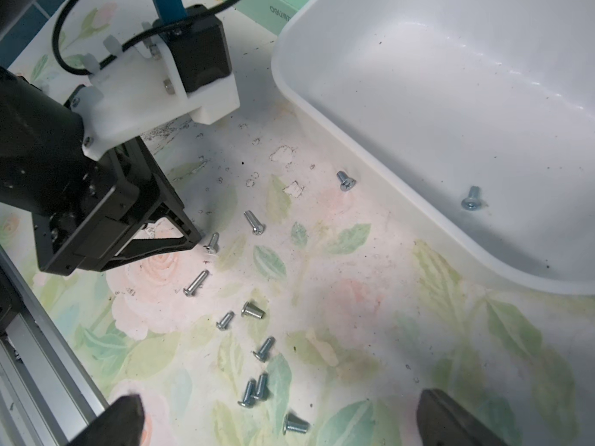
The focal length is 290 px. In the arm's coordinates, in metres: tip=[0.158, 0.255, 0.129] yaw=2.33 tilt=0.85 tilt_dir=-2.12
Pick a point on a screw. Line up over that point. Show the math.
Screw: pixel (189, 290)
Spot straight below the gripper: (320, 375)
Gap right in the image: about -0.107 m
Gap up in the image: about 0.060 m
Image right, in the arm's axes = (cos(yaw), sin(yaw)) = (cos(2.33), sin(2.33)) = (-0.688, 0.725)
Image up, in the arm's axes = (-sin(yaw), cos(yaw)) = (-0.725, -0.688)
Move = gap right * image right + gap up * image up = -0.107 * (-0.688, 0.725) + 0.060 * (-0.725, -0.688) = (0.030, -0.119) m
Goal = tip + move = (0.158, 0.255) + (0.030, -0.119) = (0.188, 0.136) m
Length of the move = sqrt(0.030^2 + (-0.119)^2) = 0.123 m
Lined up already (within 0.02 m)? 0.123 >= 0.02, so no
